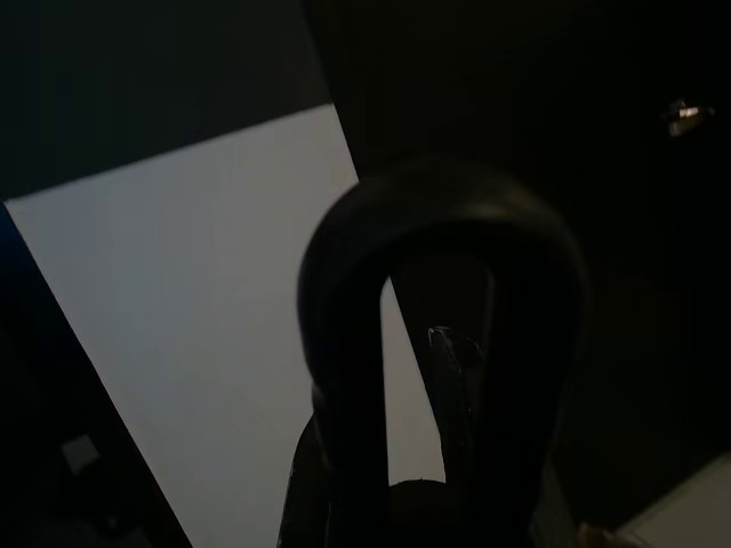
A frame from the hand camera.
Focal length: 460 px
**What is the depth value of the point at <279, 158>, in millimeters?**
461 mm

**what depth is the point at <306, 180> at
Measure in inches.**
18.6 in

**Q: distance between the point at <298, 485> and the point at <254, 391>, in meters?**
0.445 m

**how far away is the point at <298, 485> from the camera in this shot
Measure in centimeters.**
6.9 cm

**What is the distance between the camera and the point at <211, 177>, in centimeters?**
44.4 cm

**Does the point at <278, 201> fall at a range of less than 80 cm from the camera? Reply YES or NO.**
YES

